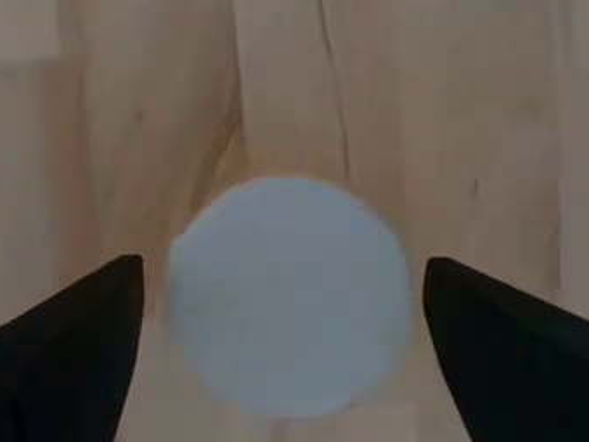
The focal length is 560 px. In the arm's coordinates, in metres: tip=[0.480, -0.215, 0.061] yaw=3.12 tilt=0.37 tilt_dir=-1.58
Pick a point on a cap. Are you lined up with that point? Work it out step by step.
Cap: pixel (286, 295)
Where the gripper would land: (294, 288)
Error right in the image ≈ -0.002 m
Error up in the image ≈ -0.001 m
Image right, in the arm's axes = (cos(yaw), sin(yaw)) = (cos(3.12), sin(3.12)) = (-1.000, 0.022)
Image up, in the arm's axes = (-sin(yaw), cos(yaw)) = (-0.022, -1.000)
Move = error right · image right + error up · image up = -0.002 · (-1.000, 0.022) + (-0.001) · (-0.022, -1.000) = (0.002, 0.001) m
Goal = tip + move = (0.480, -0.215) + (0.002, 0.001) = (0.482, -0.214) m
Length of the move = √(0.002² + 0.001²) = 0.002 m
Lined up (within 0.02 m)? 0.002 < 0.02, so yes
